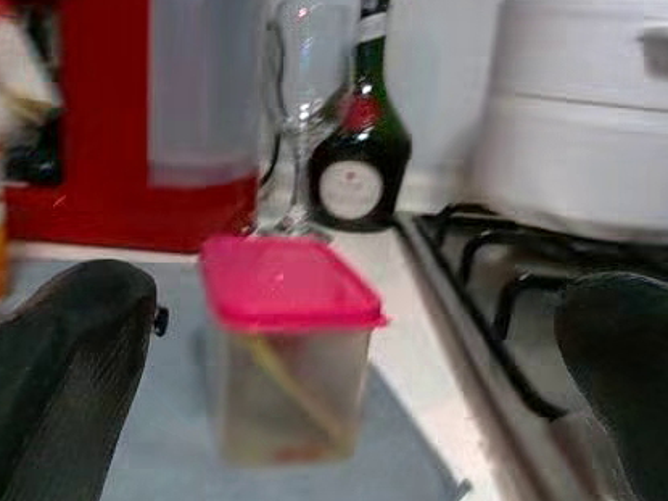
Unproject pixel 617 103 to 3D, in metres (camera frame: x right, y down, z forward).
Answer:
(0.190, -0.099, 0.441)

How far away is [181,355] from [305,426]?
0.099m

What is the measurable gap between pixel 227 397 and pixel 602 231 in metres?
0.323

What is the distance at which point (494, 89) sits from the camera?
1.642 ft

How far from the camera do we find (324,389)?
24.7 centimetres

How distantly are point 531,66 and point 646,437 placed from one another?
426mm

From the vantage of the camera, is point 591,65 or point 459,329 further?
point 591,65

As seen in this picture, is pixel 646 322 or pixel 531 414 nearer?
pixel 646 322

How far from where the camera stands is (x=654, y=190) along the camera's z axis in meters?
0.451

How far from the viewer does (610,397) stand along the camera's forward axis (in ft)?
0.303

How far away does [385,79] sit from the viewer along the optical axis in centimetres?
60.5

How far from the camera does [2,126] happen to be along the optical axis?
0.643 ft

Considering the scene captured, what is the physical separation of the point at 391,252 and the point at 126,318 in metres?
0.478

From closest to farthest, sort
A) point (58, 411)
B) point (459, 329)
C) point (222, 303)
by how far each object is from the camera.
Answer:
point (58, 411) < point (222, 303) < point (459, 329)

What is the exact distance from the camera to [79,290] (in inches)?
3.24

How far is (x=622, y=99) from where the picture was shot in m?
0.439

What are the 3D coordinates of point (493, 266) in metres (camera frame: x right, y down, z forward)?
(0.120, 0.012, 0.497)

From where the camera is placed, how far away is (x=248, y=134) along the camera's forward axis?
53.3 centimetres

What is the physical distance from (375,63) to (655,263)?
0.286 meters

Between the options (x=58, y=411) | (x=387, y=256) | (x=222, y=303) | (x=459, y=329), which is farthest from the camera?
(x=387, y=256)

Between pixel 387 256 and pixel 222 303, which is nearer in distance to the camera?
pixel 222 303

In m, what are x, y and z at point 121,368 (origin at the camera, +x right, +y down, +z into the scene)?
(-0.029, 0.016, 0.088)

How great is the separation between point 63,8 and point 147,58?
0.066 metres
